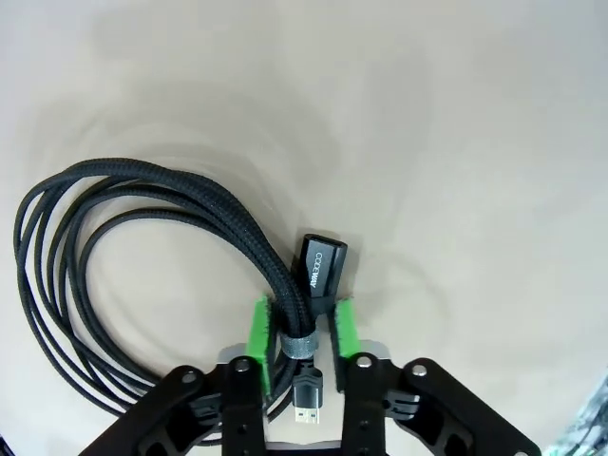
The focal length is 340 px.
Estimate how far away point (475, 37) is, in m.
0.11
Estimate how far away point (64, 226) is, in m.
0.14
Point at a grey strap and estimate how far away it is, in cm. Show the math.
Location: (302, 347)
Edge pixels: (282, 346), (318, 344)
Apparent size = √((318 - 282)² + (346 - 344)²) = 36 px
True size ≈ 1.5 cm
Depth = focal length × true size / apparent size = 340 × 1.5 / 36 = 14.2 cm
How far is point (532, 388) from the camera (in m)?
0.17
